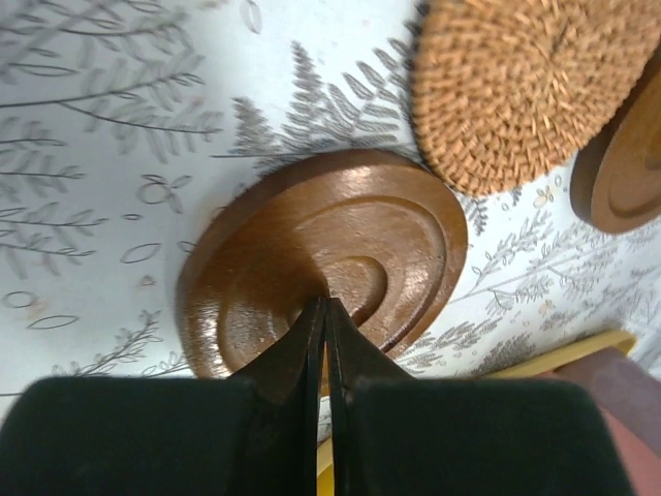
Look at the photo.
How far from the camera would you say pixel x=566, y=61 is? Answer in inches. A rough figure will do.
about 5 in
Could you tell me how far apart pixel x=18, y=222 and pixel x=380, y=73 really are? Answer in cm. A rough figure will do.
about 10 cm
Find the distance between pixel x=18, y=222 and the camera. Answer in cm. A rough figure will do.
about 9 cm
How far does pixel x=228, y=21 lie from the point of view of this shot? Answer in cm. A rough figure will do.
about 9 cm
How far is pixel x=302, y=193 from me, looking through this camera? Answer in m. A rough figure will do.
about 0.11 m
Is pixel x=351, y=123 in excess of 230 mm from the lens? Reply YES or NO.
NO
